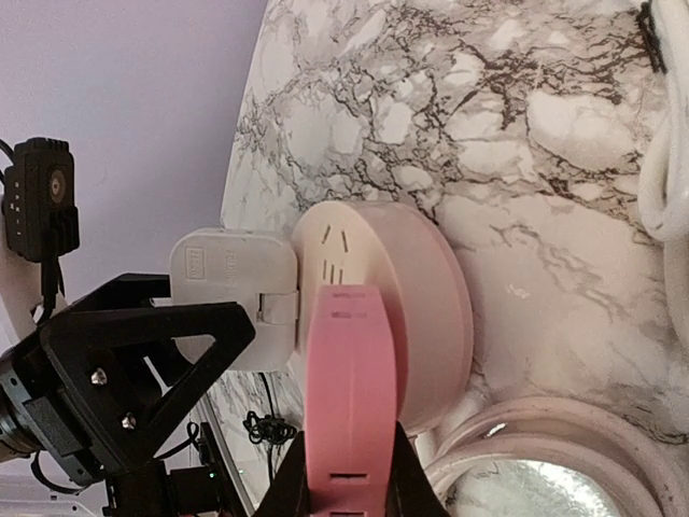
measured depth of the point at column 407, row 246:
0.113m
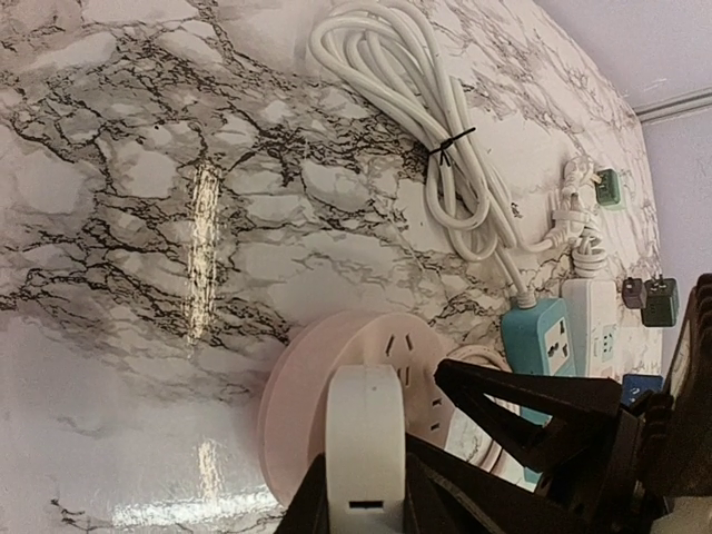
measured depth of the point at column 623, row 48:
0.435m
